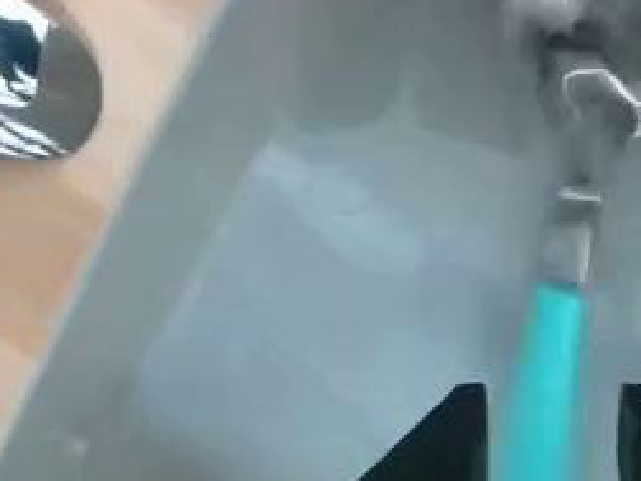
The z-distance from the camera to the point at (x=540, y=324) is 0.163 m.
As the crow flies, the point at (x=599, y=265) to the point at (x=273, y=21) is 0.079 m.
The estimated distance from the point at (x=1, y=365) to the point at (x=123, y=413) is 0.029 m.
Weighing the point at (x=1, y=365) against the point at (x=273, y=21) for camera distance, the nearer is the point at (x=273, y=21).
